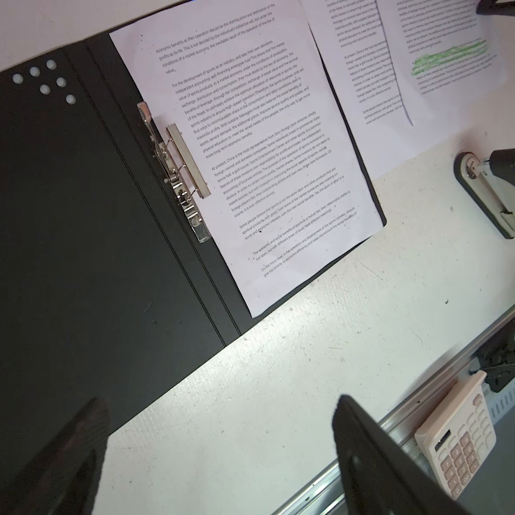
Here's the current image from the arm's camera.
1. How far must the end effector travel sideways and vertically to aim directly at the metal clip?
A. left: 1.1 inches and up: 0.4 inches
B. right: 1.1 inches and up: 0.4 inches
A.
2. how far is the metal clip in front of gripper along the direction its pointing
A. 8.8 inches
B. 12.9 inches
C. 27.6 inches
D. 18.9 inches
A.
